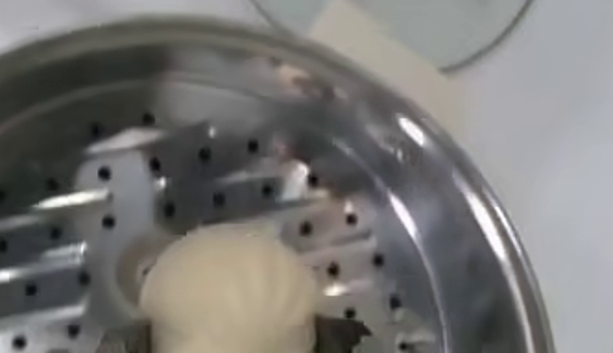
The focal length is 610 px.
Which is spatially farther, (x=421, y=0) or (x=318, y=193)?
(x=421, y=0)

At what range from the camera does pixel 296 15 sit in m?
0.462

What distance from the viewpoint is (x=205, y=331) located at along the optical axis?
0.737 feet

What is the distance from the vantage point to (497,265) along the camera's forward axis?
26.3 centimetres

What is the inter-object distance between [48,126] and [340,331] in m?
0.146

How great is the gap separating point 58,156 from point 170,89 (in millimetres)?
57

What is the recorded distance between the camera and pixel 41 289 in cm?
25.5

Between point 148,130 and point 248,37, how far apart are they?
0.198 ft

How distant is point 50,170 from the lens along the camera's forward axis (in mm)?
255

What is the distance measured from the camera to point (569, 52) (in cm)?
54.2

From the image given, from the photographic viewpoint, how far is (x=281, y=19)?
1.503 feet

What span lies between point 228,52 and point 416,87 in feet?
0.836

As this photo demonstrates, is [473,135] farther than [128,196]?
Yes

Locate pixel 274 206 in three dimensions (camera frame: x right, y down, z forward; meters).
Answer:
(-0.016, 0.014, 0.283)

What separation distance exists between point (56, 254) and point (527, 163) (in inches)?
15.09

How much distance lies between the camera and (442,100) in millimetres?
489

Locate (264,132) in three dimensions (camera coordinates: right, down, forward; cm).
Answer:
(-2.0, -2.0, 27.8)

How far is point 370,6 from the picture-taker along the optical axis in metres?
0.481

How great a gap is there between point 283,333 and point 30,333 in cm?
11.7

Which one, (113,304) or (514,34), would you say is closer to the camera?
(113,304)

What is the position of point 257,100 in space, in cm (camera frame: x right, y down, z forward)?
(-2.3, -3.4, 27.5)

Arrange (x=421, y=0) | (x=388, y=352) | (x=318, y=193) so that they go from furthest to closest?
(x=421, y=0), (x=318, y=193), (x=388, y=352)

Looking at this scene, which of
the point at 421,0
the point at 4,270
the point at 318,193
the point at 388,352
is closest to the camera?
the point at 388,352
